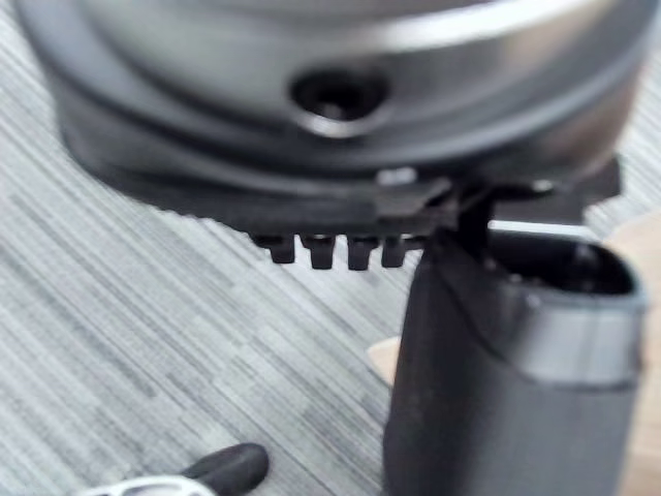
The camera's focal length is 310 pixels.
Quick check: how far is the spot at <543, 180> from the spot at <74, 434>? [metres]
0.629
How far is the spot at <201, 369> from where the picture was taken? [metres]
0.510
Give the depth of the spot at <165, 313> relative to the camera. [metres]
0.520
